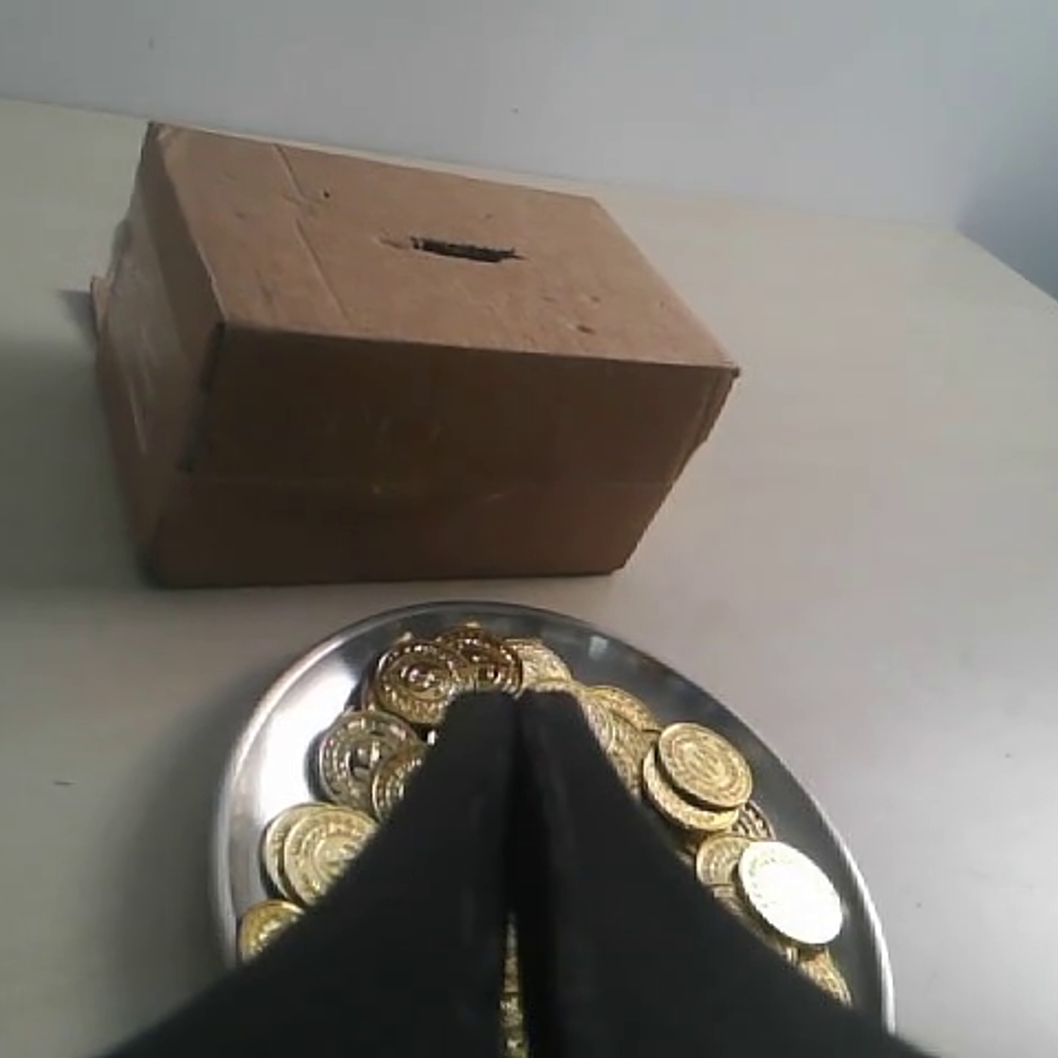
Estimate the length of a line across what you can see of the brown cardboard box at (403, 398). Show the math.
Physical size: about 16.6 cm
Edge pixels: (374, 578), (441, 175)
Apparent size = sqrt((441 - 374)^2 + (578 - 175)^2) = 409 px
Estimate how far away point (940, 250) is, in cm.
103.4
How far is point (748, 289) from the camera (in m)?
0.778
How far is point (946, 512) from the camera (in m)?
0.608
